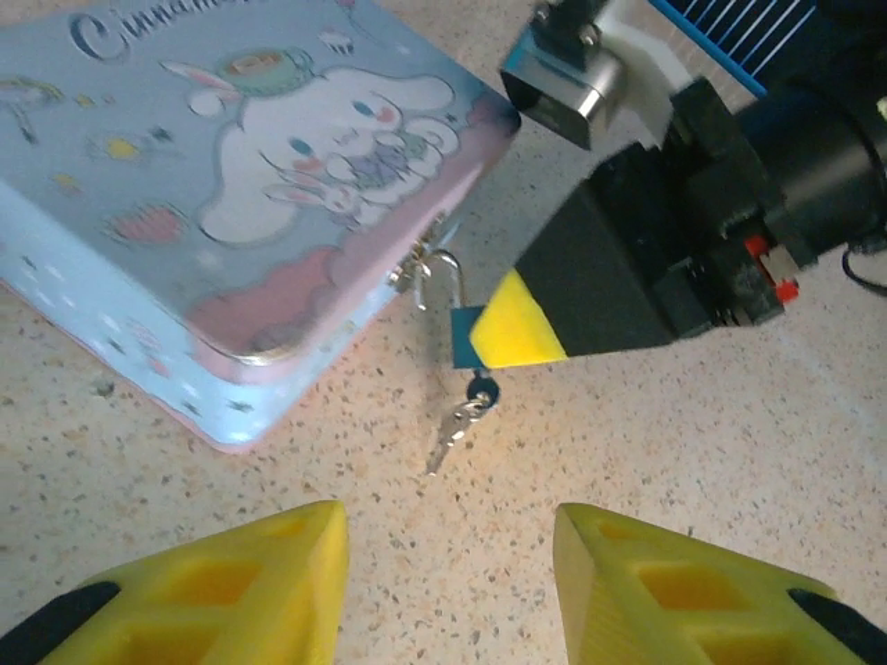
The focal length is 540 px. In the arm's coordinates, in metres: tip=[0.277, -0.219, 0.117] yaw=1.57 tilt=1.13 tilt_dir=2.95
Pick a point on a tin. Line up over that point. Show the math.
Tin: pixel (209, 208)
Spot straight below the gripper: (331, 614)
Offset right in the picture: about -0.061 m
Offset up in the picture: about 0.086 m
Picture right, in the arm's axes = (cos(yaw), sin(yaw)) = (cos(1.57), sin(1.57)) = (0.001, 1.000)
Picture up, in the arm's axes = (-sin(yaw), cos(yaw)) = (-1.000, 0.001)
Move = offset right * picture right + offset up * picture up = -0.061 * (0.001, 1.000) + 0.086 * (-1.000, 0.001) = (-0.086, -0.061) m
New position = tip + move = (0.277, -0.219) + (-0.086, -0.061) = (0.191, -0.280) m
Distance to move = sqrt((-0.086)^2 + (-0.061)^2) = 0.105 m
Lined up before moving (within 0.02 m)? 0.105 >= 0.02, so no
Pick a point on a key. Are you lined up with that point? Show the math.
Key: pixel (474, 396)
Spot straight below the gripper: (331, 614)
Offset right in the picture: about 0.042 m
Offset up in the picture: about 0.077 m
Picture right, in the arm's axes = (cos(yaw), sin(yaw)) = (cos(1.57), sin(1.57)) = (0.001, 1.000)
Picture up, in the arm's axes = (-sin(yaw), cos(yaw)) = (-1.000, 0.001)
Move = offset right * picture right + offset up * picture up = 0.042 * (0.001, 1.000) + 0.077 * (-1.000, 0.001) = (-0.077, 0.042) m
New position = tip + move = (0.277, -0.219) + (-0.077, 0.042) = (0.200, -0.177) m
Distance to move = sqrt((-0.077)^2 + 0.042^2) = 0.088 m
Lined up (within 0.02 m)? 0.088 >= 0.02, so no
